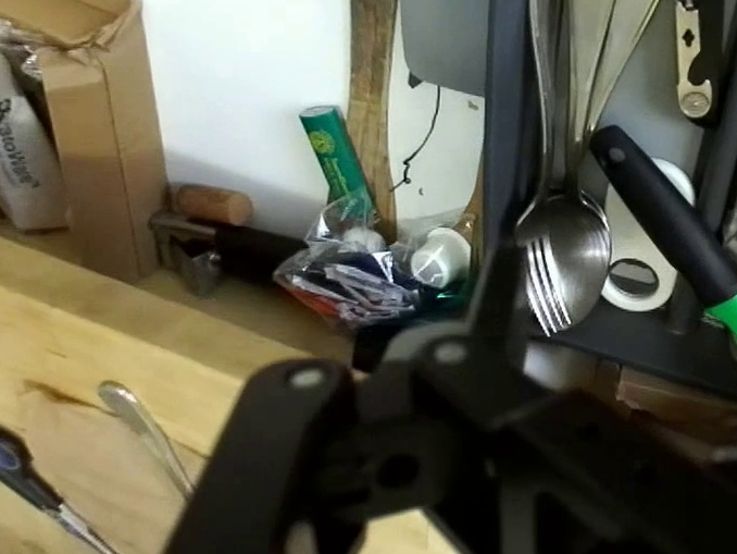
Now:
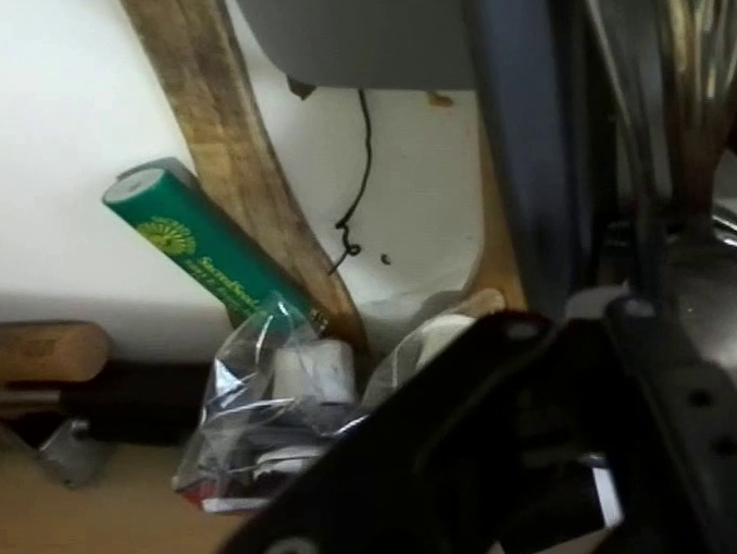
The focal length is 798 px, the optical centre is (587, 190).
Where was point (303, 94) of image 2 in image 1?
[413, 85]
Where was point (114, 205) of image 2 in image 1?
[304, 118]
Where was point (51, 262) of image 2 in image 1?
[247, 151]
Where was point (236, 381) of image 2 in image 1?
[327, 231]
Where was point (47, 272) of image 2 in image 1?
[241, 157]
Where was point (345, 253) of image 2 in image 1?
[402, 181]
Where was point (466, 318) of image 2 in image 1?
[453, 231]
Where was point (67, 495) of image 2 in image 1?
[190, 298]
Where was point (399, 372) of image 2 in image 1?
[410, 248]
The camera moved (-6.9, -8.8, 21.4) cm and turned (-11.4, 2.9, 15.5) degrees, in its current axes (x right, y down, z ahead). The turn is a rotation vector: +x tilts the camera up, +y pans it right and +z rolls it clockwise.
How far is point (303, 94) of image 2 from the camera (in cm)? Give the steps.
Same point in image 1: (413, 85)
Lens distortion: small
With the camera's turn undone = (413, 85) rotated by (11.4, -2.9, -15.5) degrees = (317, -24)
Disparity in y = -24 - 94 = -118 px
Pixels from centre = -24 - 190 = -214 px
Depth = (focal length × move down - pixels from centre × move ahead) / disparity = (798 × (-8.8) - (-214) × 21.4) / (-118) = (-7022.4 - (-4579.6)) / (-118) = -2442.8 / (-118) = 20.7 cm
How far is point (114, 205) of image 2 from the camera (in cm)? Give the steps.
Same point in image 1: (304, 118)
Lens distortion: small
With the camera's turn undone = (304, 118) rotated by (11.4, -2.9, -15.5) degrees = (218, 41)
Disparity in y = 41 - 205 = -164 px
Pixels from centre = 41 - 190 = -149 px
Depth = (focal length × move down - pixels from centre × move ahead) / disparity = (798 × (-8.8) - (-149) × 21.4) / (-164) = (-7022.4 - (-3188.6)) / (-164) = -3833.8 / (-164) = 23.4 cm
